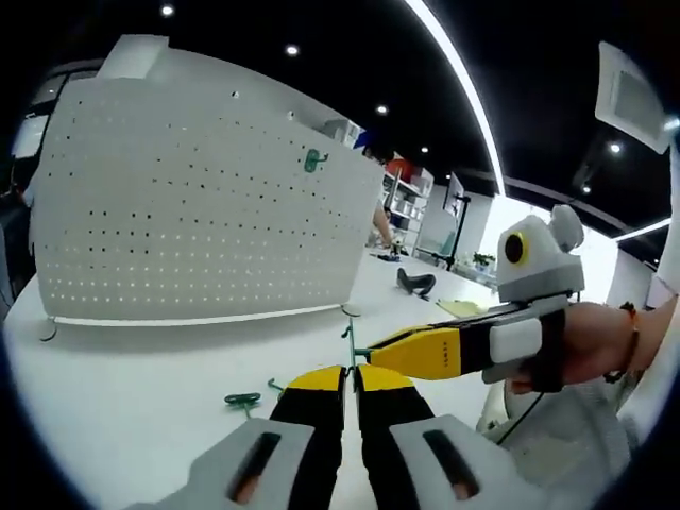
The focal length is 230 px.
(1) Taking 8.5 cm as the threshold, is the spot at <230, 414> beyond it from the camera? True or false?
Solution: true
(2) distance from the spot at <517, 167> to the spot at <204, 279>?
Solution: about 503.5 cm
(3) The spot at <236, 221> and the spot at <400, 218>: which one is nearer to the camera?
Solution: the spot at <236, 221>
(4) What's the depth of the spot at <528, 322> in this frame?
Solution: about 8.6 cm
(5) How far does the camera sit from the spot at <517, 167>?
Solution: about 321.0 cm
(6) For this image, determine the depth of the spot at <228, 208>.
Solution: about 30.8 cm
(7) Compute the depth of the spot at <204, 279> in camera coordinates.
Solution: about 31.4 cm
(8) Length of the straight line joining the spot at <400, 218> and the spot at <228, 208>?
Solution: about 420.3 cm
